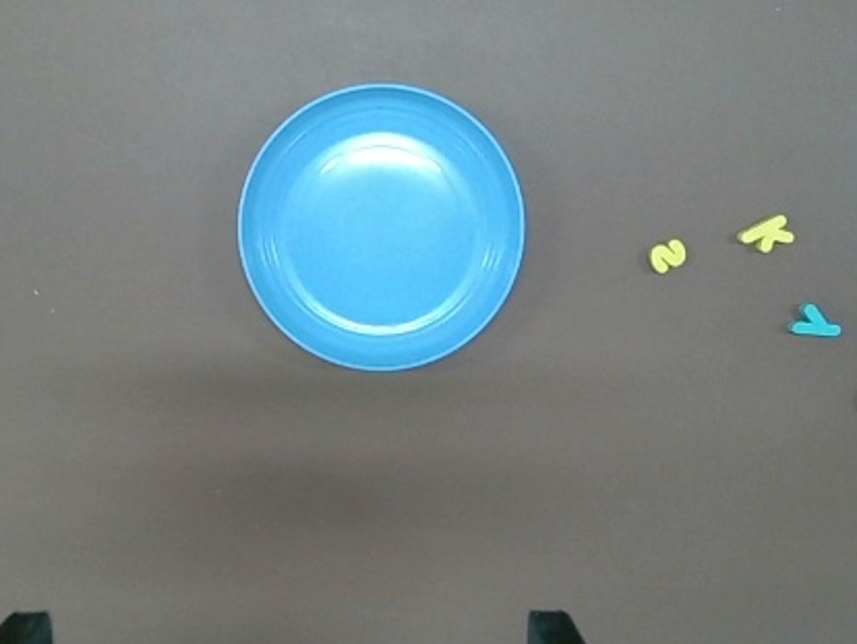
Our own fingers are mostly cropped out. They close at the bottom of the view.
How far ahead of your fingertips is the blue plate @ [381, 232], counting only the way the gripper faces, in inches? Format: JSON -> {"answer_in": 16.3}
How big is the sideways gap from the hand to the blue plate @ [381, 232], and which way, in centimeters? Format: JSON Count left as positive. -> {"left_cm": -3.6}
